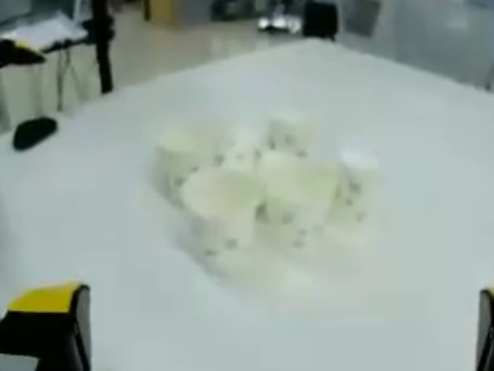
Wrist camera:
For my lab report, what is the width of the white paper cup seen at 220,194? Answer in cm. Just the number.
5.9
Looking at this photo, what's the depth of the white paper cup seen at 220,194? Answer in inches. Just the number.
11.5
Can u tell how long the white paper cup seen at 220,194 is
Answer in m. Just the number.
0.084
